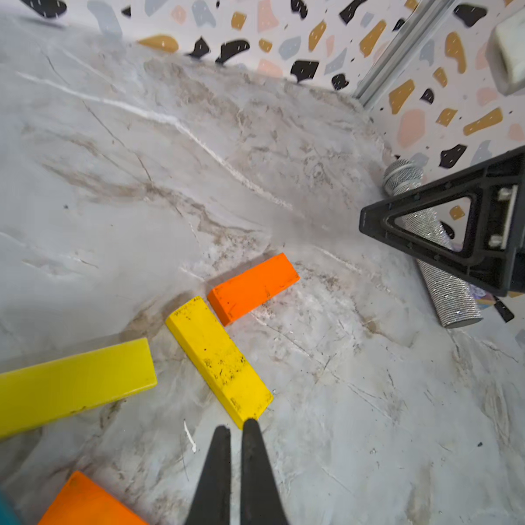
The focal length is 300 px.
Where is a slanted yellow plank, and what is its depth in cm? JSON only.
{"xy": [24, 398], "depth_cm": 15.6}
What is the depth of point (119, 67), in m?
0.325
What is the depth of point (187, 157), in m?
0.307
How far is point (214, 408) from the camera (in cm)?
20.7
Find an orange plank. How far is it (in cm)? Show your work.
Location: (240, 294)
Opposite edges: (244, 272), (262, 303)
Span in the image = √((262 − 244)² + (303 − 272)²) = 36 px
Actual span ≈ 2.9 cm
Depth = focal length × actual span ÷ span in the image = 300 × 2.9 ÷ 36 = 24.2 cm
